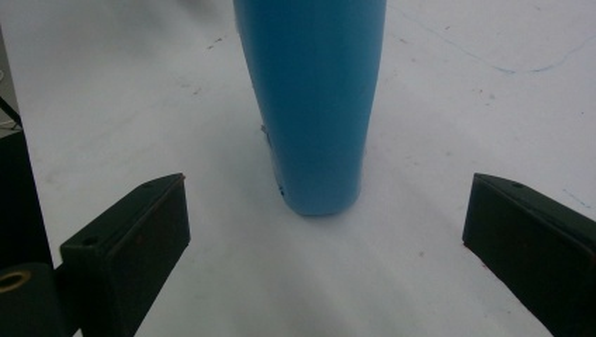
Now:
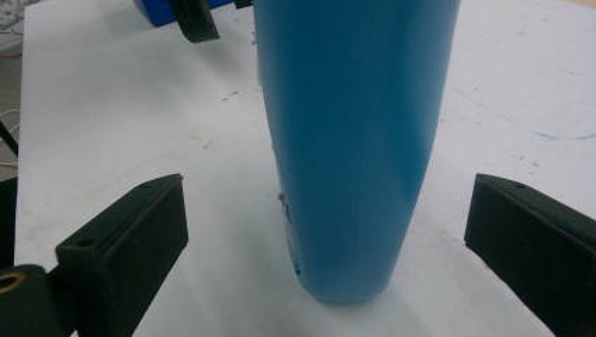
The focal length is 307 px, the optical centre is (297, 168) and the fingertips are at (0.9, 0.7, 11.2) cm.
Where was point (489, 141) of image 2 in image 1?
[454, 77]
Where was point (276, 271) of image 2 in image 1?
[264, 195]
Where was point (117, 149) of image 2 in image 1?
[112, 100]
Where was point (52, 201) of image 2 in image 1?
[61, 150]
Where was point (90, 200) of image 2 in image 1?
[96, 148]
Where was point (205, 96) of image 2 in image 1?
[189, 45]
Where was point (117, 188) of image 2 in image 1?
[119, 135]
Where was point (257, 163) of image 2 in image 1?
[244, 106]
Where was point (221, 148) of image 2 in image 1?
[210, 93]
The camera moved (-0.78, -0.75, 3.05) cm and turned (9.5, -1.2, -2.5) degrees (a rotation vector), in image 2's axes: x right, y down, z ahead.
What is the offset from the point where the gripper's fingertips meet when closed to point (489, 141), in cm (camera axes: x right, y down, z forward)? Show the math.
Match in image 1: (454, 77)
Lens distortion: small
With the camera's turn undone = (454, 77) rotated by (-9.5, 1.2, 2.5) degrees = (460, 136)
Parallax in x = 460 - 489 = -29 px
Pixels from centre = 460 - 297 = 163 px
Depth = (focal length · move right - pixels from centre · move ahead) / parallax = (307 · (-0.78) - 163 · 3.05) / (-29) = (-239.46 - 497.15) / (-29) = -736.61 / (-29) = 25.4 cm
Right of the camera ≈ 16.1 cm
Down from the camera ≈ -2.3 cm
Offset = (right, down, depth) - fingertips = (16.1, -2.3, 25.4) - (0.9, 0.7, 11.2) = (15.2, -3.0, 14.2) cm
Between the fingers? no
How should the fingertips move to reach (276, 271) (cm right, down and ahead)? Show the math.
Match in image 1: (264, 195)
Lens distortion: small
With the camera's turn undone = (264, 195) rotated by (-9.5, 1.2, 2.5) degrees = (267, 246)
Parallax in y = 246 - 271 = -25 px
Pixels from centre = 246 - 168 = 78 px
Depth = (focal length · move down - pixels from centre · move ahead) / parallax = (307 · (-0.75) - 78 · 3.05) / (-25) = (-230.25 - 237.9) / (-25) = -468.15 / (-25) = 18.7 cm
Right of the camera = (x - centre x) · depth / focal length = (276 - 297) · 18.7 / 307 = -1.3 cm
Down from the camera = (y - centre y) · depth / focal length = (271 - 168) · 18.7 / 307 = 6.3 cm
Offset = (right, down, depth) - fingertips = (-1.3, 6.3, 18.7) - (0.9, 0.7, 11.2) = (-2.2, 5.6, 7.5) cm
Between the fingers? no
